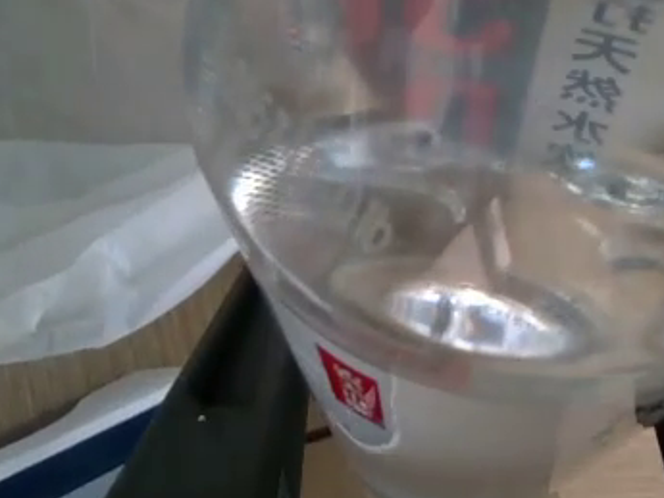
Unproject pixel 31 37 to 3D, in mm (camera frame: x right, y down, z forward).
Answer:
(-111, -80, 249)

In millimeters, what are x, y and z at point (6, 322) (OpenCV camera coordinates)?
(-72, 16, 151)

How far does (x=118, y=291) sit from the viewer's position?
0.181 meters

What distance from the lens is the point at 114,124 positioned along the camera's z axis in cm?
26.2

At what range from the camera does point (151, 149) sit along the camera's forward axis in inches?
10.58

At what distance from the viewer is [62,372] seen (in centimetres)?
23.0

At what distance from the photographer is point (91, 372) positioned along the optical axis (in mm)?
236

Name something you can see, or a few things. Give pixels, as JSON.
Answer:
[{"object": "bottle", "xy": [568, 189]}]

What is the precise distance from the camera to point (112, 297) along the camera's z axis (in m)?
0.178

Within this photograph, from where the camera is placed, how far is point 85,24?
26.3 centimetres

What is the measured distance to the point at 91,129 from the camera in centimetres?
25.6

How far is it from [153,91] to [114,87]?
16 millimetres
